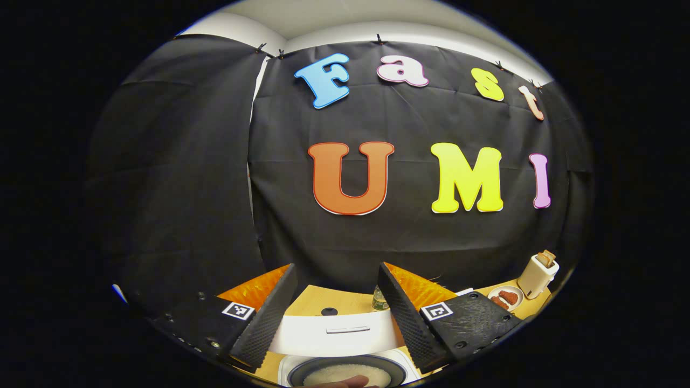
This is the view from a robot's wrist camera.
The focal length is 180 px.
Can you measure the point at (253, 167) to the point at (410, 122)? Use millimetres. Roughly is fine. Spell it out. Six hundred sixty-three millimetres.
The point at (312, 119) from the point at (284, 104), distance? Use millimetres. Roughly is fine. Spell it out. One hundred sixty-nine millimetres.
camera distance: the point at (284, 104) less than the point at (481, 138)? No.
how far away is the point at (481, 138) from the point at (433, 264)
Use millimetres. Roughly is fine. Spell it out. Six hundred twenty-eight millimetres.
